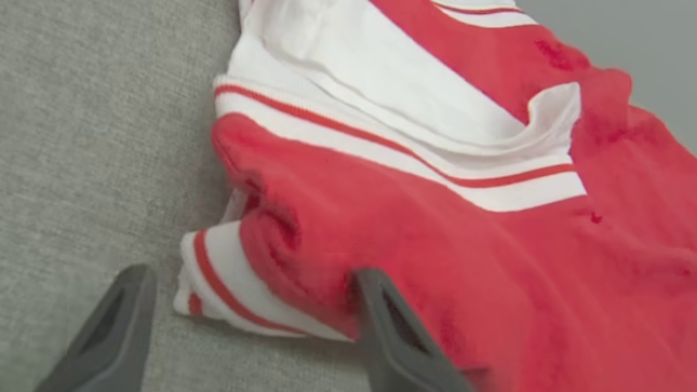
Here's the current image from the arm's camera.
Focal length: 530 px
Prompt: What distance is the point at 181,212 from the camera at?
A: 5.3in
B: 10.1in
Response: A: 5.3in

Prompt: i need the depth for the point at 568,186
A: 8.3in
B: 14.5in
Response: A: 8.3in

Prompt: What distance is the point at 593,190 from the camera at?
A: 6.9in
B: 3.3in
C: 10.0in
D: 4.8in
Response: C: 10.0in

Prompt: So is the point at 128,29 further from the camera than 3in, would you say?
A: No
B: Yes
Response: B: Yes

